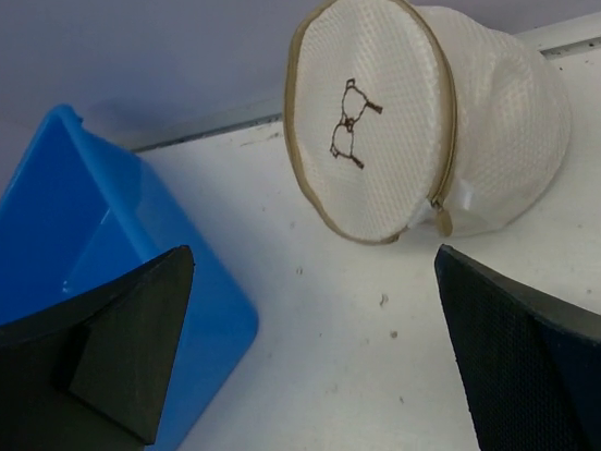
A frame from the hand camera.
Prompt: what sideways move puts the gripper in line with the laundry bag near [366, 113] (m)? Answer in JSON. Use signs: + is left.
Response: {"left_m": -0.033}

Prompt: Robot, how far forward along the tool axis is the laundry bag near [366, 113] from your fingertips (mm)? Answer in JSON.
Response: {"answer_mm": 126}

